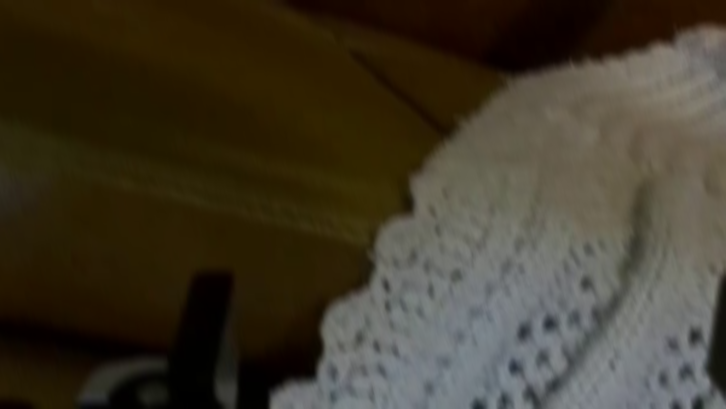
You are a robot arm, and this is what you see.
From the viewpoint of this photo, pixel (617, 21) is 1.046 metres away.
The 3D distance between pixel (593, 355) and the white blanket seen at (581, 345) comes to 0.006 metres.
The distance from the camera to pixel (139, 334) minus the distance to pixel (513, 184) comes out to -0.043 metres.
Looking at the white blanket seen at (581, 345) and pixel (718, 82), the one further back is pixel (718, 82).
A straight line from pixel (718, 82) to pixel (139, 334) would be 0.513 metres long.
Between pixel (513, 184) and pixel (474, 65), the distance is 0.449 metres.
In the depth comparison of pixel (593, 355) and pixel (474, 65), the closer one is pixel (593, 355).
